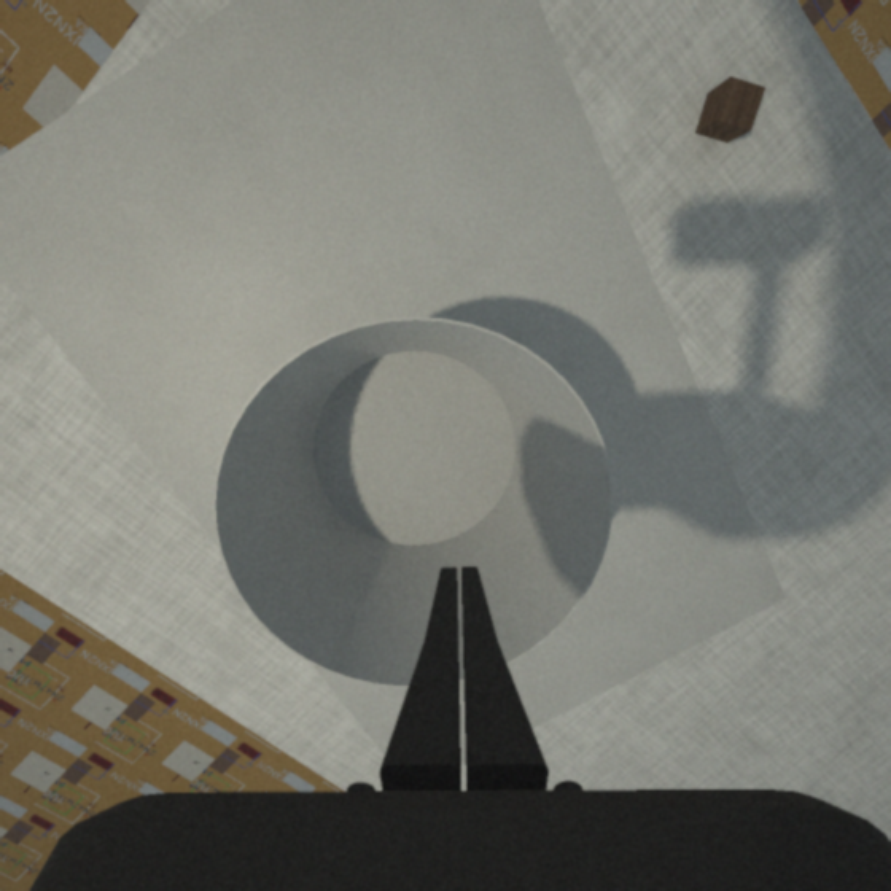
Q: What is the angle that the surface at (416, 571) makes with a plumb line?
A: 12 deg
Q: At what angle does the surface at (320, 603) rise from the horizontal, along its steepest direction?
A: 80 deg
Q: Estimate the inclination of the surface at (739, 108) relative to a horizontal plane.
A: 0 deg
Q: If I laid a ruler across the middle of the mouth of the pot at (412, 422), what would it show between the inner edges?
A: 19.6 centimeters
